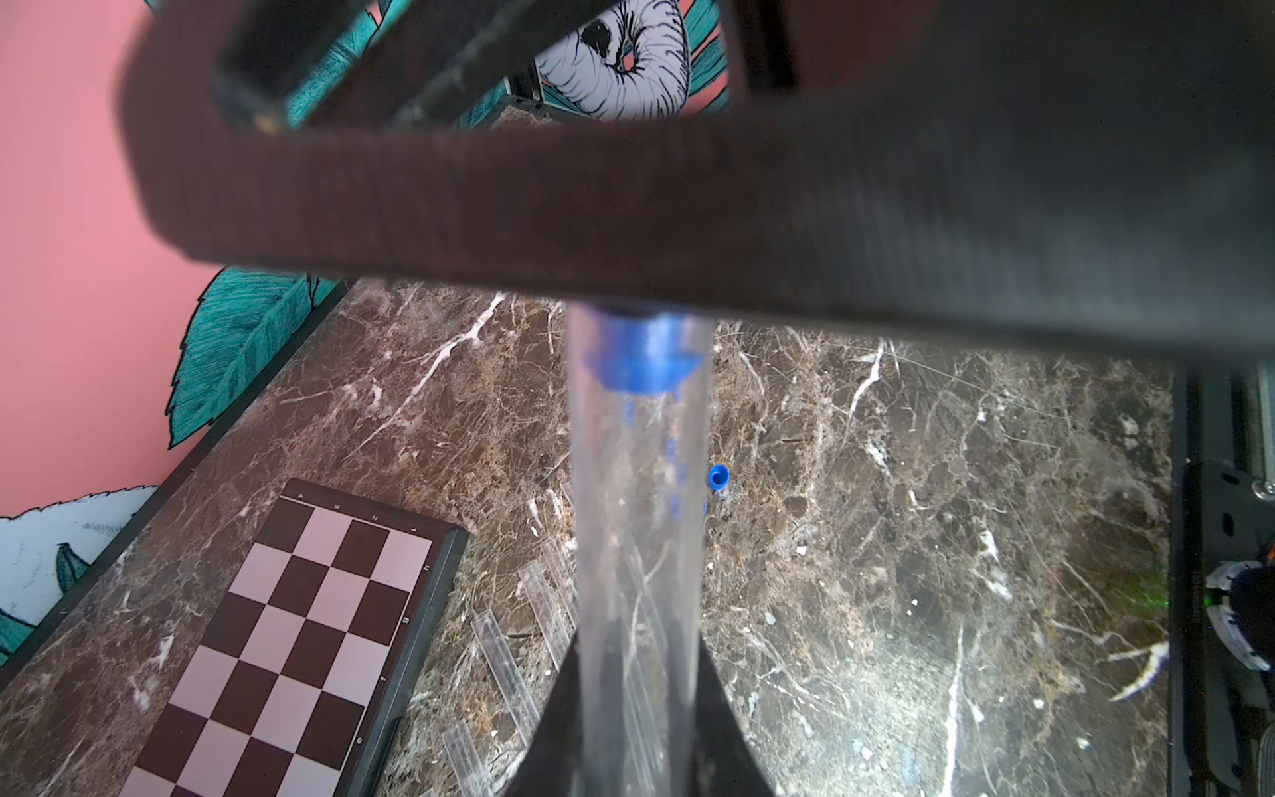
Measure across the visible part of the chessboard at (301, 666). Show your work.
Actual size ≈ 14.6 cm
Edge pixels: (206, 629), (405, 706)
Size in the image = √((405 - 206)² + (706 - 629)²) = 213 px
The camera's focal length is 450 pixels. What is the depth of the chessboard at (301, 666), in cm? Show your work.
Distance = focal length × actual size / size in the image = 450 × 14.6 / 213 = 30.8 cm
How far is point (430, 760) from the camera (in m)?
0.29
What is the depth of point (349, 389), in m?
0.41
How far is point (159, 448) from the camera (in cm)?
39.2
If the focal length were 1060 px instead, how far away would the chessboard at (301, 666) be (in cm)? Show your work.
Distance = focal length × actual size / size in the image = 1060 × 14.6 / 213 = 72.7 cm
